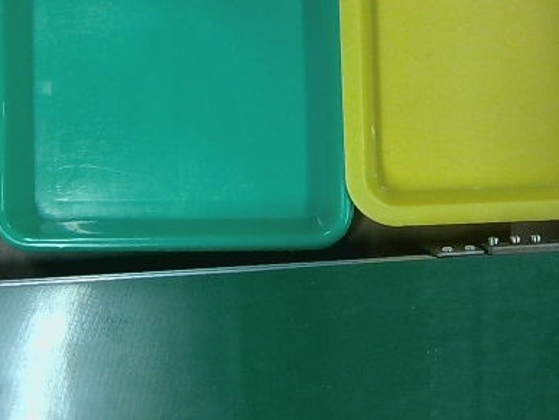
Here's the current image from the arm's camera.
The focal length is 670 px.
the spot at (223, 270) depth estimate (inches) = 17.2
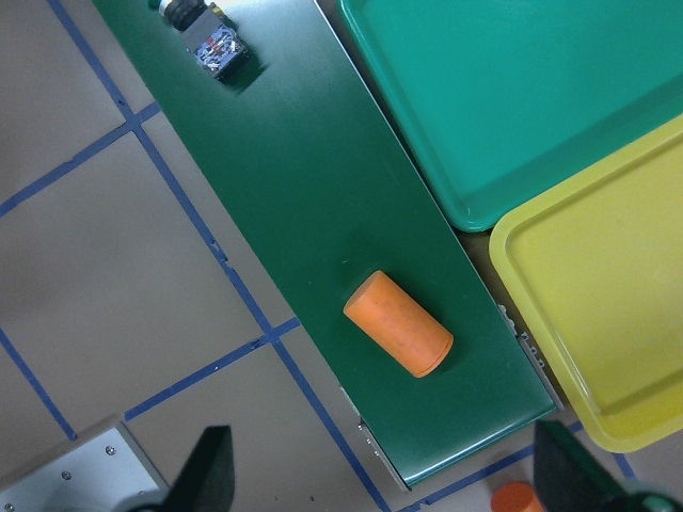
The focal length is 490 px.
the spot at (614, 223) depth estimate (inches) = 18.3
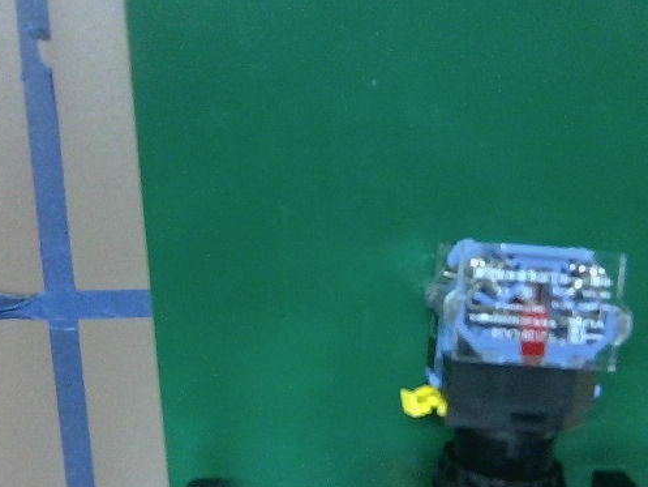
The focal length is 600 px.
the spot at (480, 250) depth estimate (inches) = 5.4
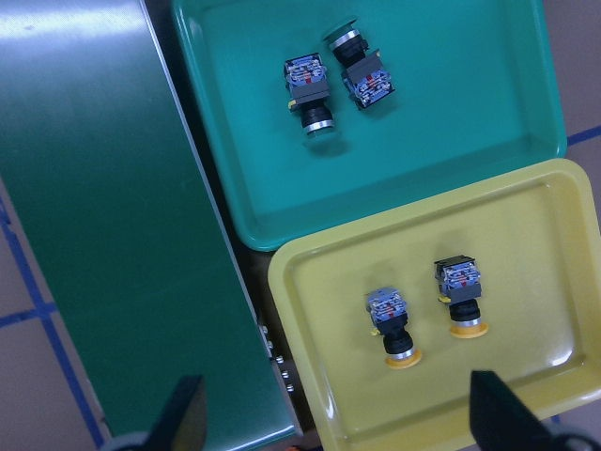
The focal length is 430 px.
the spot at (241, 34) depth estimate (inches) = 16.2
